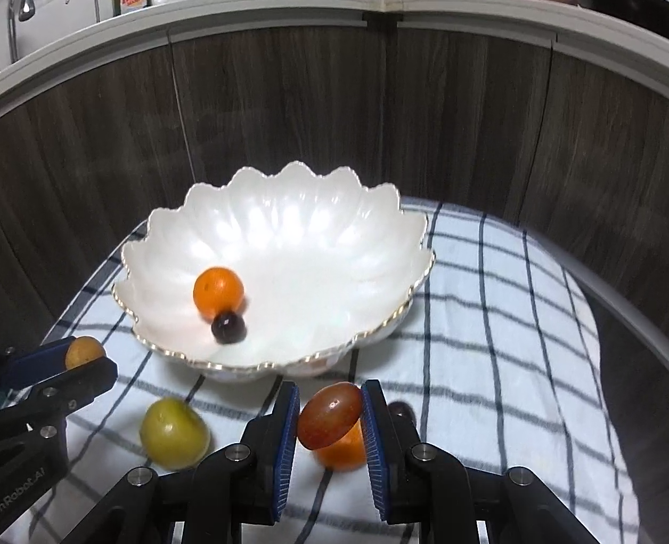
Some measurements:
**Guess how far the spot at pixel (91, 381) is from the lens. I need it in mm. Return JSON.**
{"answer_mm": 118}

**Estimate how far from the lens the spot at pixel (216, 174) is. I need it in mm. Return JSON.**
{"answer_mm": 579}

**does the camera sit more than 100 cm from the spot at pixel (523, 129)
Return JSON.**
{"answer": false}

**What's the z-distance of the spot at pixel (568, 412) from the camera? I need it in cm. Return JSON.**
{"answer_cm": 19.2}

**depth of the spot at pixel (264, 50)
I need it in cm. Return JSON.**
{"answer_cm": 48.9}

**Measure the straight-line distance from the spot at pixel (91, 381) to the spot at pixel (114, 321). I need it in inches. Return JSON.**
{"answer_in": 7.8}

